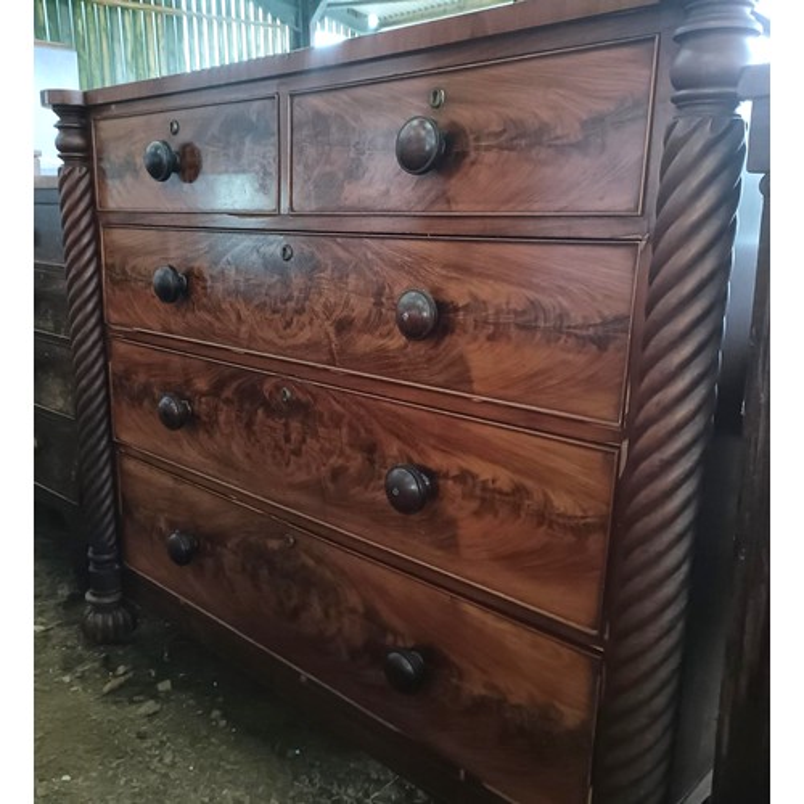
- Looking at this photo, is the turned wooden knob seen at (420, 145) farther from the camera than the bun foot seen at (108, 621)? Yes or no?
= No.
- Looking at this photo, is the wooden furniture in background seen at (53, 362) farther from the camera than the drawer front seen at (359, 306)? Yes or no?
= Yes.
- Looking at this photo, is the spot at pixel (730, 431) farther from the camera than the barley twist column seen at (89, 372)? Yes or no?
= No.
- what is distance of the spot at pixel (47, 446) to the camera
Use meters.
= 2.630
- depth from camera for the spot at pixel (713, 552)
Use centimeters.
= 161.7
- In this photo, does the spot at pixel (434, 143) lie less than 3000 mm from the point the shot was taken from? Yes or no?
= Yes.
